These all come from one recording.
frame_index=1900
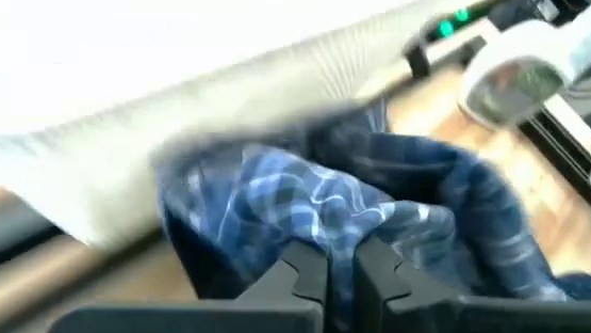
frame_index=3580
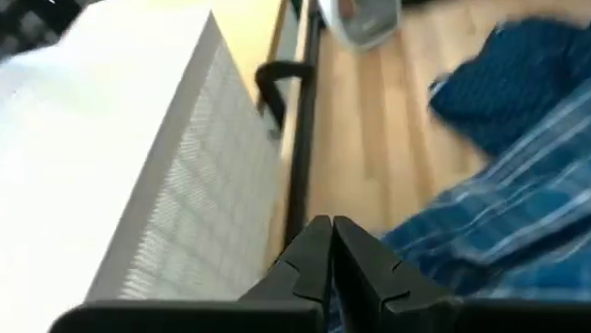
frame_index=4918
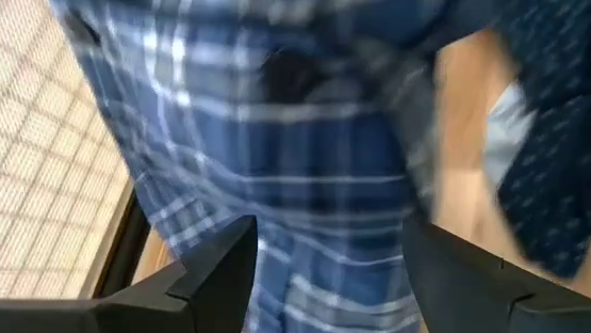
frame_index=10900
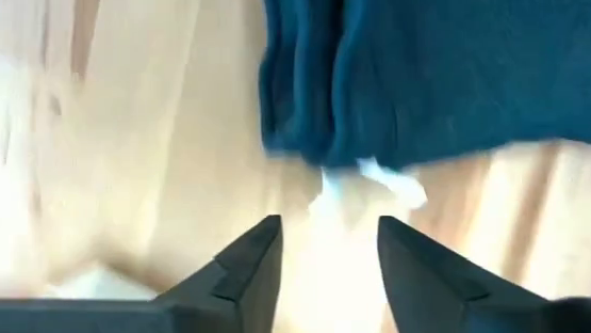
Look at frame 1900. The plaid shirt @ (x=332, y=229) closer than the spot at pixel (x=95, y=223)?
yes
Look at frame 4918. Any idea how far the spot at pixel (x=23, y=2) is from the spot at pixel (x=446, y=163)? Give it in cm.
32.3 cm
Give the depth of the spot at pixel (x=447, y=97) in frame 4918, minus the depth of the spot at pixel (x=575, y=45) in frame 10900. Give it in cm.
8.3 cm
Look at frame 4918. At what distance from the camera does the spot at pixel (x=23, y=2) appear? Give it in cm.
24.0 cm
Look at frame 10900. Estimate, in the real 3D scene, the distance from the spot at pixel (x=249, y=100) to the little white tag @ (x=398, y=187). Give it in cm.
9.6 cm
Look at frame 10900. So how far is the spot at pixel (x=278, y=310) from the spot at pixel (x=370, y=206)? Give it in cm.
7.9 cm
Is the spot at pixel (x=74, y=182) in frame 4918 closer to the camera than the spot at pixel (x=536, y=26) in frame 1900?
yes
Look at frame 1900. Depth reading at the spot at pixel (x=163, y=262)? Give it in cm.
29.0 cm
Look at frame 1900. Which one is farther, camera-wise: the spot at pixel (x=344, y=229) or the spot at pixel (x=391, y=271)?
the spot at pixel (x=344, y=229)
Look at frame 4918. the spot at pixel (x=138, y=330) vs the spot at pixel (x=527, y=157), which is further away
the spot at pixel (x=527, y=157)
